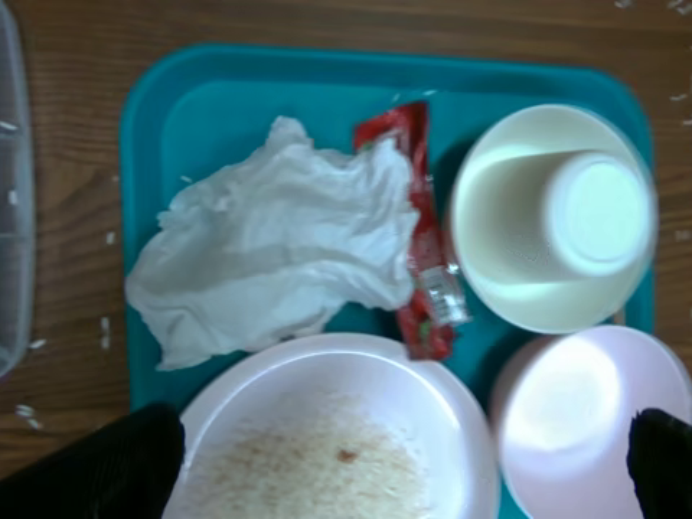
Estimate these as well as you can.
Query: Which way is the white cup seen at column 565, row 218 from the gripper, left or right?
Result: right
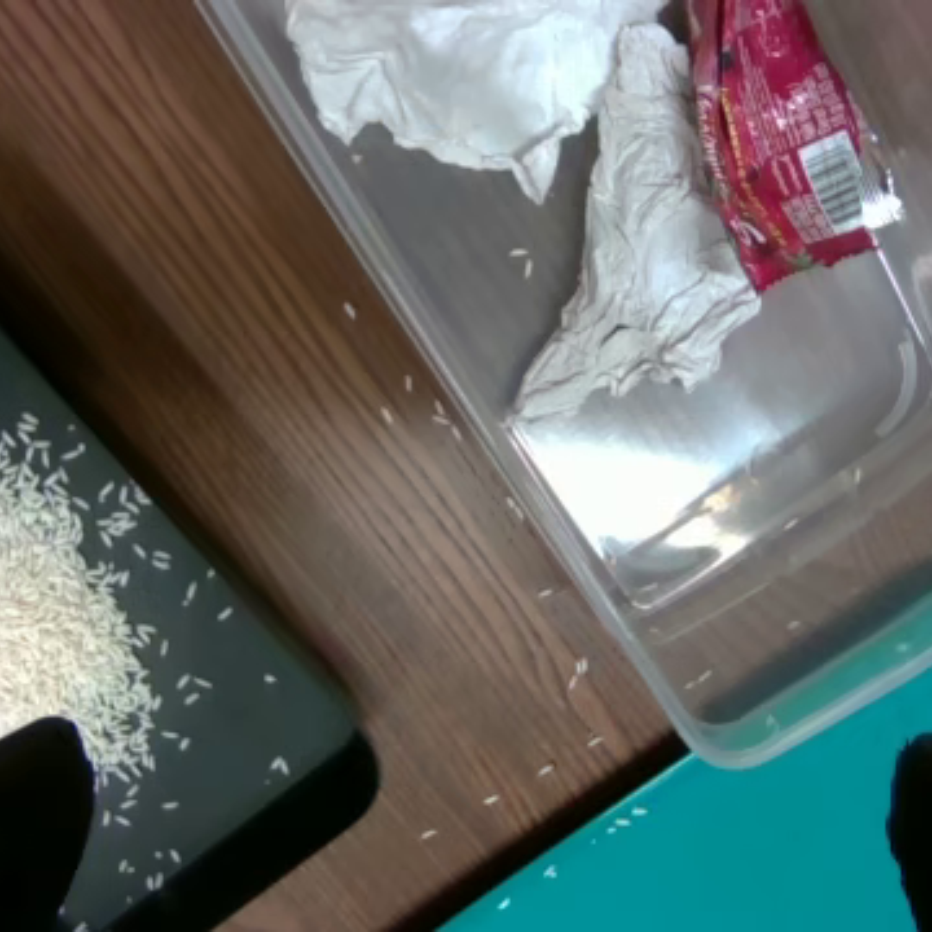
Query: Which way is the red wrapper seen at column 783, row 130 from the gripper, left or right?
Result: right
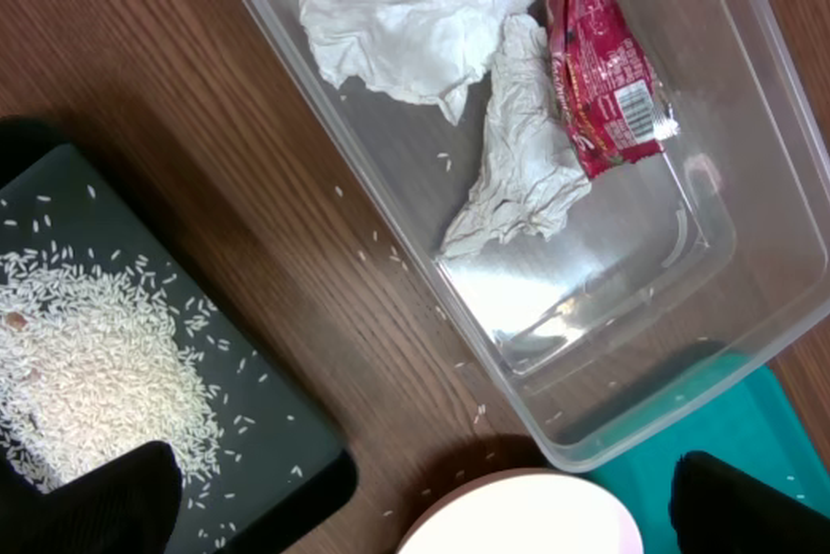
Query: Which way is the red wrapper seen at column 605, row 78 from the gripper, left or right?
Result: right
